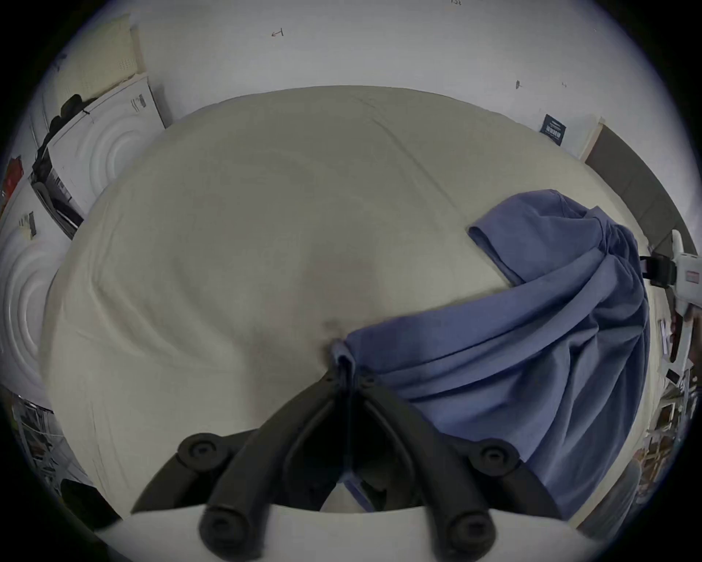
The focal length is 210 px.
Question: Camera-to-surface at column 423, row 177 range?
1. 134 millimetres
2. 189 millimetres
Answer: 2.

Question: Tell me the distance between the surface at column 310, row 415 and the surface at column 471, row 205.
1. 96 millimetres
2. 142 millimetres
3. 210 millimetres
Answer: 3.

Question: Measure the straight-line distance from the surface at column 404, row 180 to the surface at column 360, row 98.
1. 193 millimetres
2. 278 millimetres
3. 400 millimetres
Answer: 3.

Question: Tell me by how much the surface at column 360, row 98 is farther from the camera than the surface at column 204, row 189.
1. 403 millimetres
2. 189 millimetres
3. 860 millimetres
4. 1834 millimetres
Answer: 2.

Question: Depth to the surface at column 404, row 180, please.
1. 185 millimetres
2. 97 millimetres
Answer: 1.

